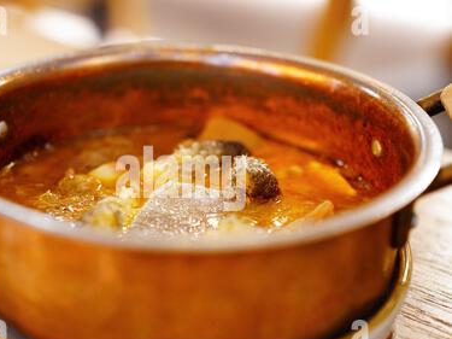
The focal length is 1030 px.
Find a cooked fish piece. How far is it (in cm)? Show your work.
Location: (256, 177)
Edges: (236, 157), (274, 197)
Size in the image = sqrt((274 - 236)^2 + (197 - 157)^2) = 55 px
Actual size ≈ 2.2 cm
Depth = focal length * actual size / size in the image = 1030 * 2.2 / 55 = 41.2 cm
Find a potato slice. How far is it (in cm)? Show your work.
Location: (330, 177)
Edges: (309, 163), (354, 194)
Size in the image = sqrt((354 - 309)^2 + (194 - 163)^2) = 55 px
Actual size ≈ 2.4 cm
Depth = focal length * actual size / size in the image = 1030 * 2.4 / 55 = 44.9 cm
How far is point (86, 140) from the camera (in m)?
0.48
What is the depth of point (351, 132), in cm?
44.3
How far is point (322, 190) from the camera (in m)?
0.44
